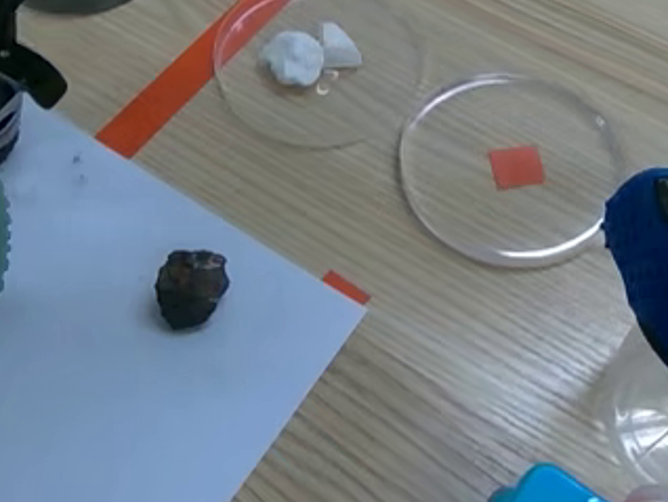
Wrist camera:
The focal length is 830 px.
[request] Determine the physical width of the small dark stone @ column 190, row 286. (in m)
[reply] approx. 0.024 metres
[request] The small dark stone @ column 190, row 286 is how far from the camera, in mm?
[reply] approx. 286 millimetres
